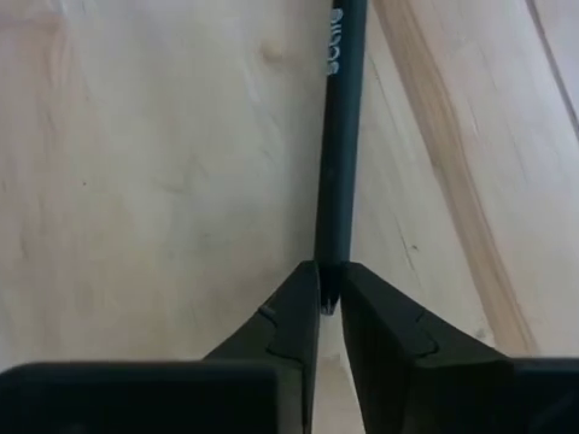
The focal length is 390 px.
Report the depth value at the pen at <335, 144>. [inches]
4.0 inches
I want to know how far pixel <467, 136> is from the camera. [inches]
4.3 inches
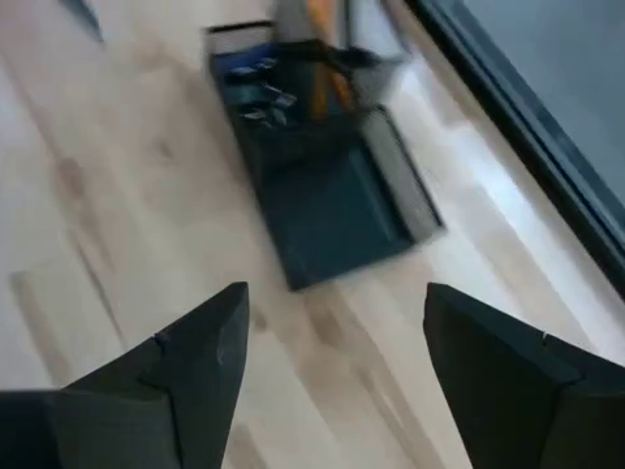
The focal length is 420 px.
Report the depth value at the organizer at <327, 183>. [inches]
13.1 inches
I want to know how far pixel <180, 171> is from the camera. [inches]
12.2 inches
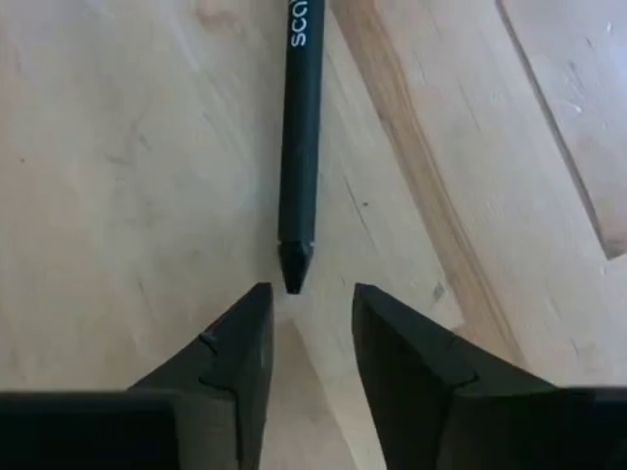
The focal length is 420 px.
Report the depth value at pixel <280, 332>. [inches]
4.5 inches
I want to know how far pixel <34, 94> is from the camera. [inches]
4.3 inches
